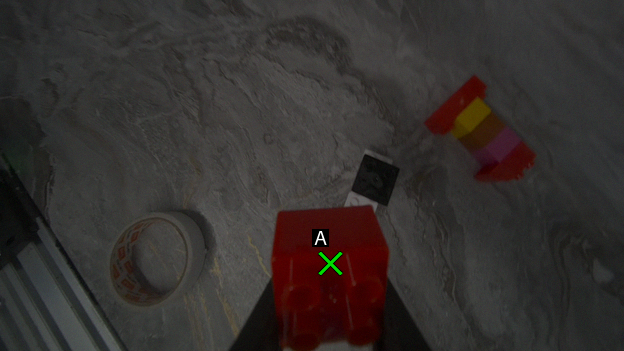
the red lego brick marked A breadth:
1.3 inches
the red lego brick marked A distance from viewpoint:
2.7 inches
